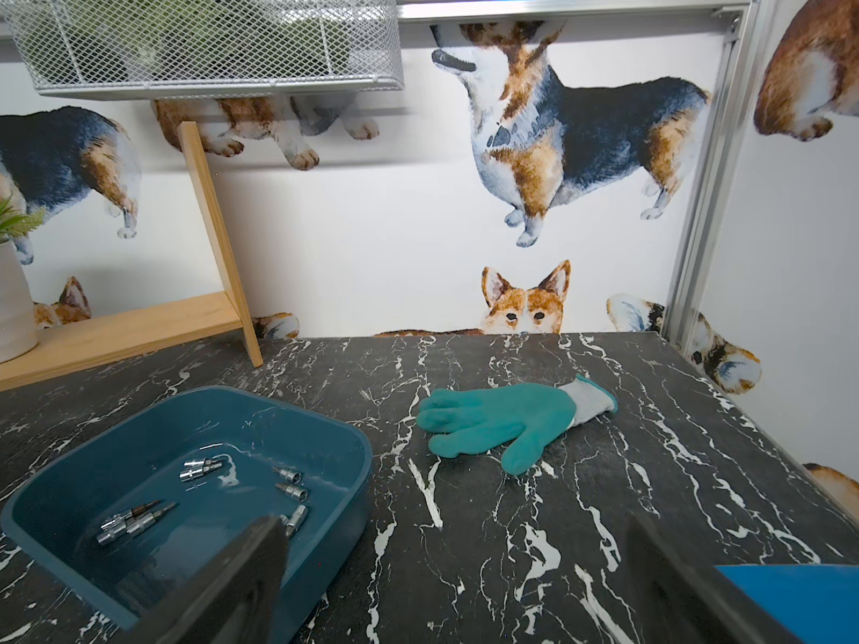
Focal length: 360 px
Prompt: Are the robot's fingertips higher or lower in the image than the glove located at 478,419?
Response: lower

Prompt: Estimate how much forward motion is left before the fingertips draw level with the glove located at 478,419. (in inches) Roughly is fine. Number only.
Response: 10

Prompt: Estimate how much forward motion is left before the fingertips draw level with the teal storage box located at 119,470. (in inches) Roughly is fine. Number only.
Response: 7

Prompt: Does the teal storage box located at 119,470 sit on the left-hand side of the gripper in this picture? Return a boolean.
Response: true

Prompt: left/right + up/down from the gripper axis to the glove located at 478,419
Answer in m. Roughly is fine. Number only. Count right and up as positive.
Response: [0.02, -0.17]

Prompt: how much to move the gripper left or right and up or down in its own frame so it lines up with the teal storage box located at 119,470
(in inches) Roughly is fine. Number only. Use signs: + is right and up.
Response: [-12, -7]

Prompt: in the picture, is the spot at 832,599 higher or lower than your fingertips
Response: lower

